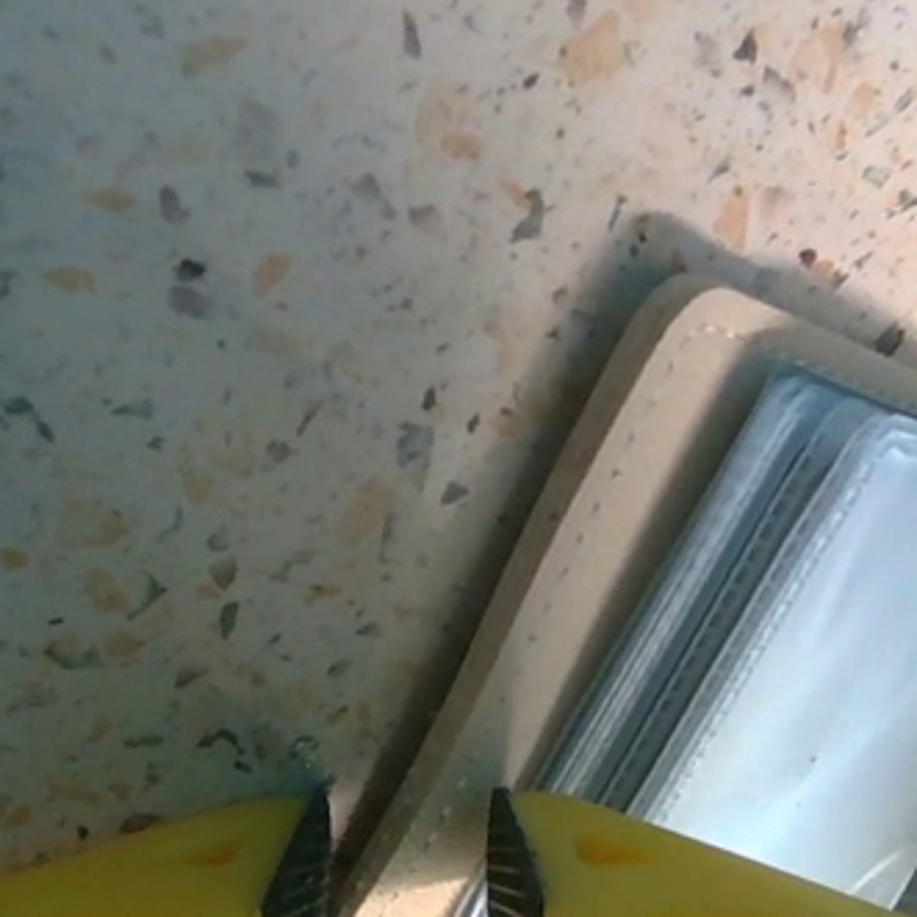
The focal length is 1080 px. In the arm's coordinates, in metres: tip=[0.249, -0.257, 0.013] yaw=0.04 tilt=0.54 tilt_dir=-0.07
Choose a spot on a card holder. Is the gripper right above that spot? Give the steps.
Card holder: pixel (613, 480)
Where the gripper would land: (405, 843)
Error right in the image ~ 0.019 m
Error up in the image ~ 0.031 m
Image right, in the arm's axes = (cos(yaw), sin(yaw)) = (cos(0.04), sin(0.04)) = (0.999, 0.040)
Image up, in the arm's axes = (-sin(yaw), cos(yaw)) = (-0.040, 0.999)
Move = error right * image right + error up * image up = 0.019 * (0.999, 0.040) + 0.031 * (-0.040, 0.999) = (0.018, 0.032) m
New position = tip + move = (0.249, -0.257) + (0.018, 0.032) = (0.267, -0.225) m
Length of the move = sqrt(0.018**2 + 0.032**2) = 0.037 m
Lined up (within 0.02 m)? 0.037 >= 0.02, so no
